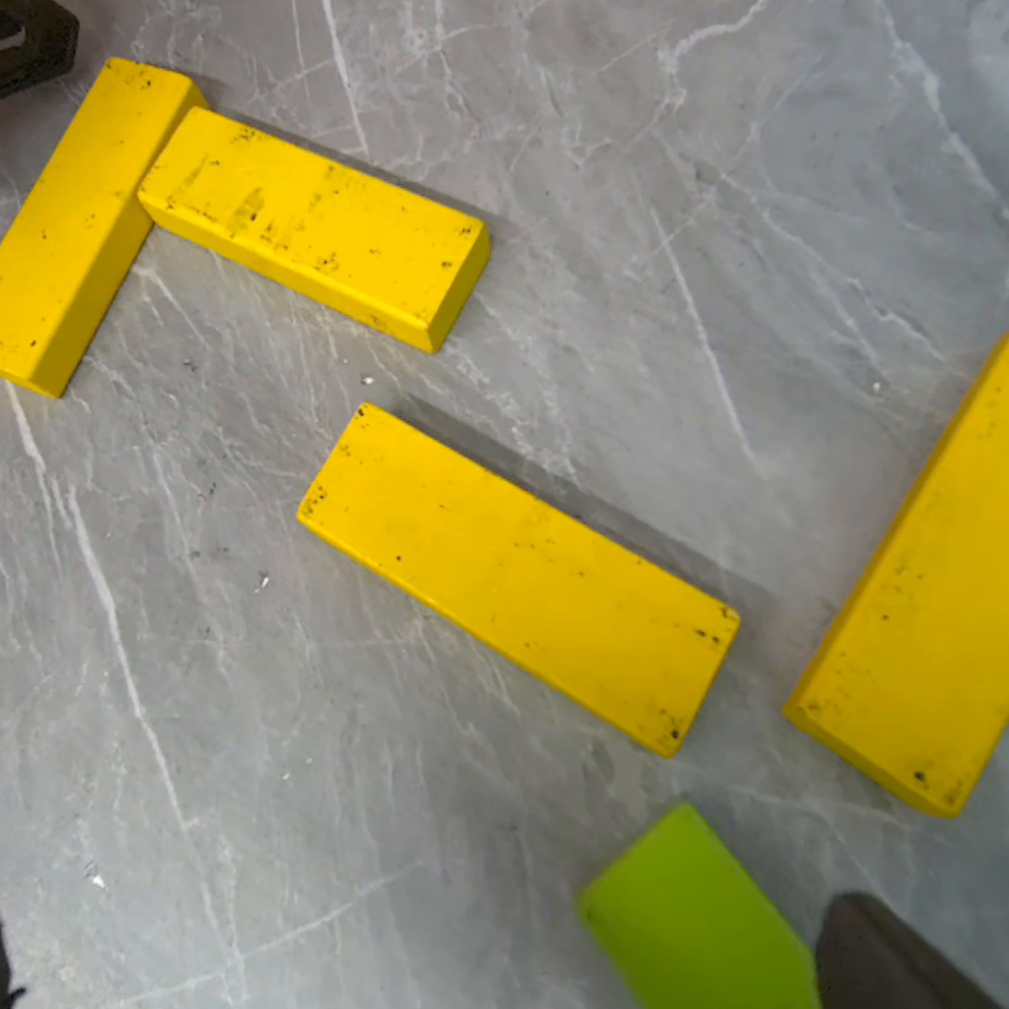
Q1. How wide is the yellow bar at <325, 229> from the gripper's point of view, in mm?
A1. 32mm.

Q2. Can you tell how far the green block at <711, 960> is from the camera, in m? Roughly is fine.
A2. 0.15m.

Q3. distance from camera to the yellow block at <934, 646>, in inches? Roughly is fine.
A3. 6in.

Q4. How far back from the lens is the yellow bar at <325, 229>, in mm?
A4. 204mm.

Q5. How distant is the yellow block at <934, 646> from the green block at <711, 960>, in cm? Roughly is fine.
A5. 7cm.

